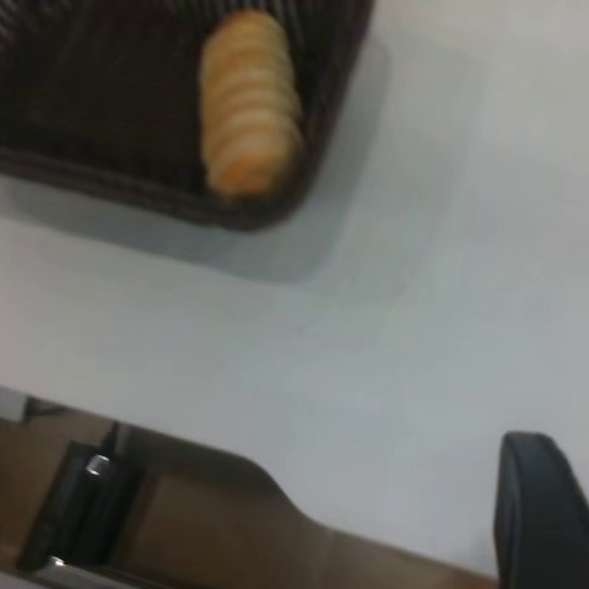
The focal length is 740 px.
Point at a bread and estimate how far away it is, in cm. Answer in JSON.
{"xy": [250, 101], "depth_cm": 44.0}
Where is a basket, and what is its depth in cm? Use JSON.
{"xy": [86, 123], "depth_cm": 53.4}
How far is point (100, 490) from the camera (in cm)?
138.7
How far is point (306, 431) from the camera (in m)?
0.46
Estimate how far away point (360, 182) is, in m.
0.50
